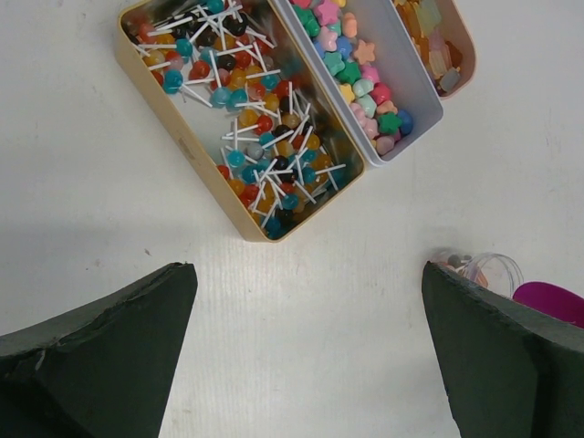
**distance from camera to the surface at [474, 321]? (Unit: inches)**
approximately 3.9 in

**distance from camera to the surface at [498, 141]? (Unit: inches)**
approximately 19.0 in

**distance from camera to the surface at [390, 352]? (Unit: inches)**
approximately 15.7 in

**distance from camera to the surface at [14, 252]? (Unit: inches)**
approximately 10.8 in

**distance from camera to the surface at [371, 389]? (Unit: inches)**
approximately 15.2 in

